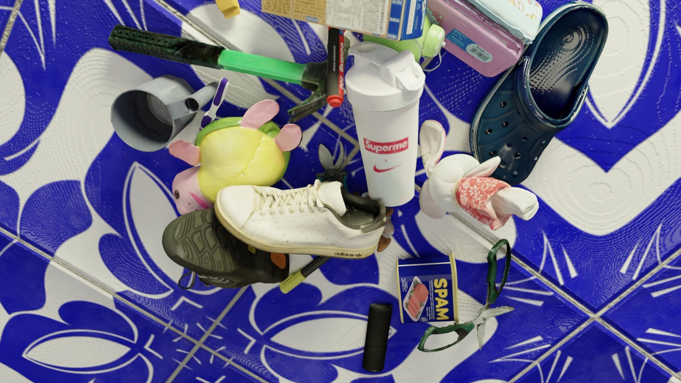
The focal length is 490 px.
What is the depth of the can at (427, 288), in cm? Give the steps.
Edge pixels: (427, 256), (427, 322)
Actual span across the line of sight ≈ 10.7 cm
Span in the image = 322 - 256 = 66 px
Depth = focal length · actual span / span in the image = 490 · 10.7 / 66 = 79.4 cm
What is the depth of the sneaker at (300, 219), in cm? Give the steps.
Edge pixels: (214, 209), (384, 223)
Actual span across the line of sight ≈ 23.3 cm
Span in the image = √((384 - 214)² + (223 - 209)²) = 171 px
Depth = focal length · actual span / span in the image = 490 · 23.3 / 171 = 66.8 cm
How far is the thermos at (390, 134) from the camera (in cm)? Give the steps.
Edge pixels: (387, 46), (372, 198)
Actual span across the line of sight ≈ 20.1 cm
Span in the image = √((387 - 372)² + (198 - 46)²) = 153 px
Depth = focal length · actual span / span in the image = 490 · 20.1 / 153 = 64.4 cm
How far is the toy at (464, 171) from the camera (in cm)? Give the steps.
Edge pixels: (419, 139), (538, 207)
Actual span across the line of sight ≈ 18.5 cm
Span in the image = √((538 - 419)² + (207 - 139)²) = 137 px
Depth = focal length · actual span / span in the image = 490 · 18.5 / 137 = 66.2 cm
